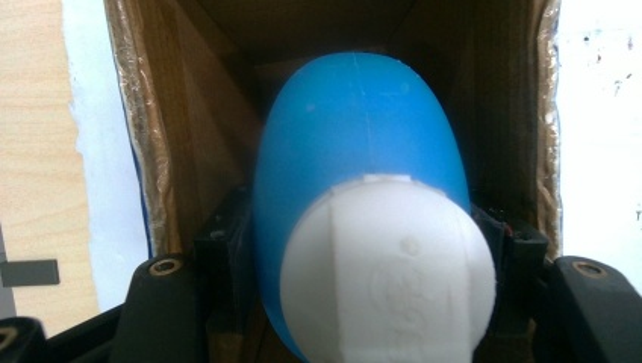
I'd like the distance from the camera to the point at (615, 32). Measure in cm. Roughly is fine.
Roughly 23 centimeters.
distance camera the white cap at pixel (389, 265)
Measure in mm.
Roughly 54 millimeters.
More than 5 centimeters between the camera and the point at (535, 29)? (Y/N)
Y.
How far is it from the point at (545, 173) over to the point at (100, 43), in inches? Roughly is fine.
Roughly 11 inches.
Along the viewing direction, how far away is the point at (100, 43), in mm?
Roughly 235 millimeters.
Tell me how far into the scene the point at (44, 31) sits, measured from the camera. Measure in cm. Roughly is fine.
Roughly 24 centimeters.
